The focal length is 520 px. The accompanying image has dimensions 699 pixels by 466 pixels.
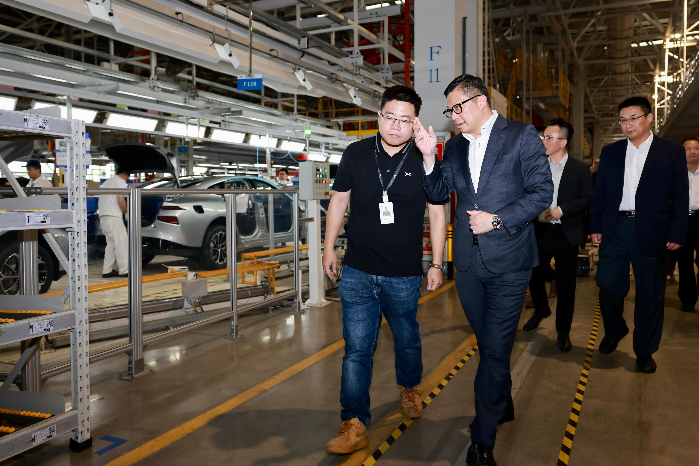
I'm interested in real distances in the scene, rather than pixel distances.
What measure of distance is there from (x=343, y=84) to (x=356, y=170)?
7145mm

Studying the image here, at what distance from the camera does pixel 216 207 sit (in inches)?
219

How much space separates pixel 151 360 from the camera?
4082mm

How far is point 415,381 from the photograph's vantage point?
2.98m

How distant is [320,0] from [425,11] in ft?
6.23

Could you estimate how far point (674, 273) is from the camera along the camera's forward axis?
7962mm

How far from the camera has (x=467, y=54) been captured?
6.93 meters

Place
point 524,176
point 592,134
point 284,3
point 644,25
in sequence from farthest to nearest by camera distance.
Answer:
point 592,134
point 644,25
point 284,3
point 524,176

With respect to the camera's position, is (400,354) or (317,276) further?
(317,276)

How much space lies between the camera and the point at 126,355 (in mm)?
4163

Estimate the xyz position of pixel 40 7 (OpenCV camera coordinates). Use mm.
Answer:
(-2457, -1797, 4169)

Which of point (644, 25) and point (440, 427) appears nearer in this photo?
point (440, 427)

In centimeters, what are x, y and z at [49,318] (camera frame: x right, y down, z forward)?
(-139, 40, 244)

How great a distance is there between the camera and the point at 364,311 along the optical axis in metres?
2.62

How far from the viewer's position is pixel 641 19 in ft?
50.9

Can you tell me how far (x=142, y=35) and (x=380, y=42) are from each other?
4.94m

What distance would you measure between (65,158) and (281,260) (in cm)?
305

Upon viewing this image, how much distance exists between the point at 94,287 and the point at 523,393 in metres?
3.19

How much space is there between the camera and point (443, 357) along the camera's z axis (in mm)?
4076

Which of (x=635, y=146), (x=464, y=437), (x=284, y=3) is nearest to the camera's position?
(x=464, y=437)

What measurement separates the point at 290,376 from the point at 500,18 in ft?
40.3

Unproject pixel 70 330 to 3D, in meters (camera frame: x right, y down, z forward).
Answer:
(-1.39, 0.49, 2.60)

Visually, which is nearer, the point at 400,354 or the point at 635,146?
the point at 400,354
